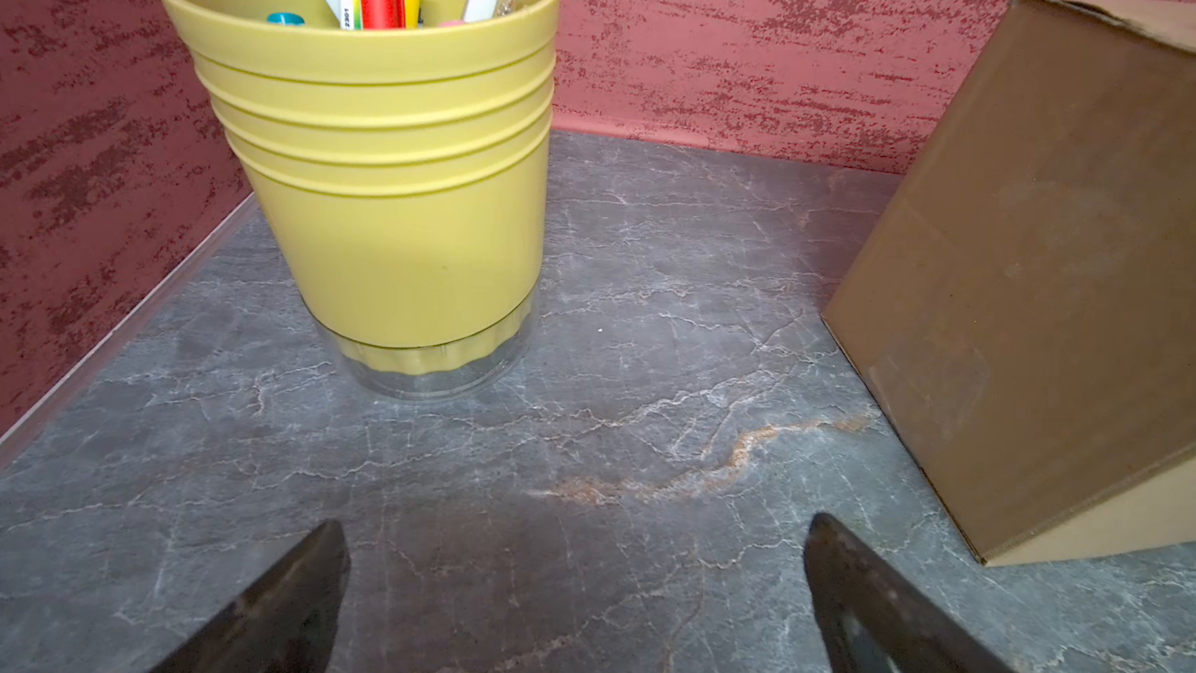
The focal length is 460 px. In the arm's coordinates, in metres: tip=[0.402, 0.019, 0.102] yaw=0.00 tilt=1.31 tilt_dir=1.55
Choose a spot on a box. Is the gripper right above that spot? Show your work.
Box: at (1031, 307)
Going straight down, the gripper lands at: (549, 659)
Offset right in the picture ≈ 0.167 m
Offset up in the picture ≈ 0.078 m
Picture right, in the arm's axes = (cos(yaw), sin(yaw)) = (cos(0.00), sin(0.00)) = (1.000, 0.000)
Picture up, in the arm's axes = (-sin(yaw), cos(yaw)) = (0.000, 1.000)
Move = offset right × picture right + offset up × picture up = 0.167 × (1.000, 0.000) + 0.078 × (0.000, 1.000) = (0.167, 0.078) m
Target = tip + move = (0.402, 0.019) + (0.167, 0.078) = (0.569, 0.097) m
Length of the move = √(0.167² + 0.078²) = 0.184 m
Lined up (within 0.02 m)? 0.184 ≥ 0.02, so no
